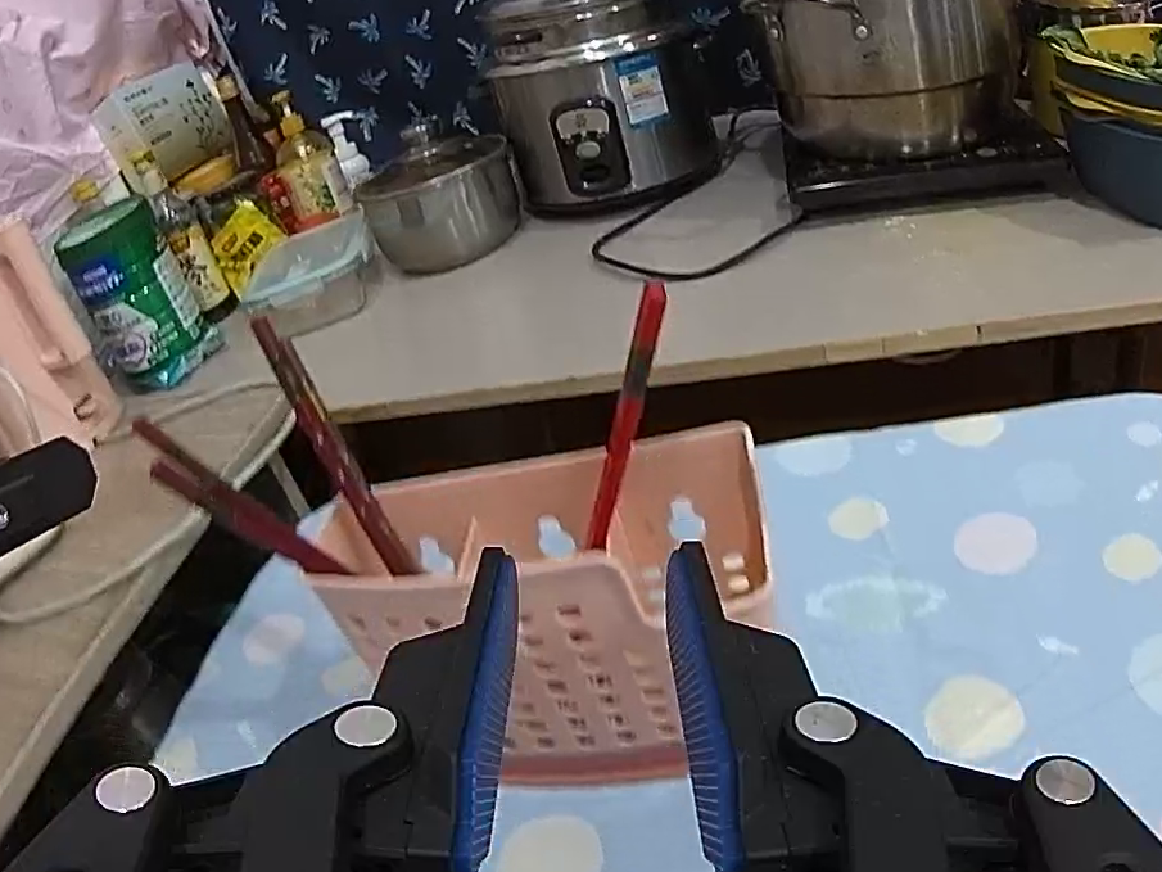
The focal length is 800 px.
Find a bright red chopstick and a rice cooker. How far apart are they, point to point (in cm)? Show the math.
Bright red chopstick: at (651, 294), depth ≈ 29.0 cm
Rice cooker: at (595, 80), depth ≈ 78.1 cm
Gap in the image plane ≈ 27.6 cm
Depth gap = 78.1 − 29.0 = 49.1 cm
Straight-line distance = √(gap in the image plane² + depth gap²) = √(27.6² + 49.1²) = 56.3 cm
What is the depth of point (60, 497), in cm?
15.0
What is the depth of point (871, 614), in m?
0.38
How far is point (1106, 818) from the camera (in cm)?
5.6
